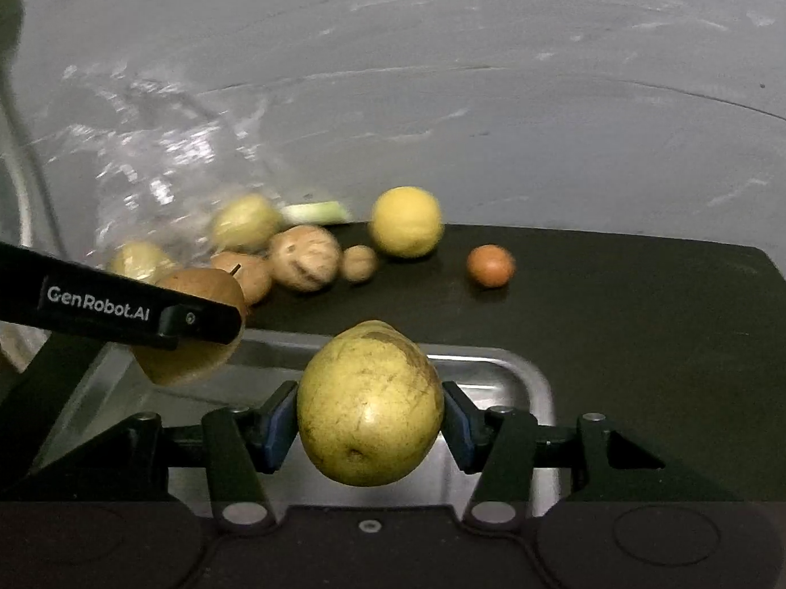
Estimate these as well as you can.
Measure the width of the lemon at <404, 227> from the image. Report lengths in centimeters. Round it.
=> The lemon at <404, 227>: about 6 cm.
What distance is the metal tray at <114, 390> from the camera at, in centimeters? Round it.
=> The camera is 27 cm from the metal tray at <114, 390>.
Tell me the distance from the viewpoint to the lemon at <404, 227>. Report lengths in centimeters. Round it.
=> Estimated at 33 cm.
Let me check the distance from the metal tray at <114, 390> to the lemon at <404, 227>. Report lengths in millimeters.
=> That's roughly 257 mm.
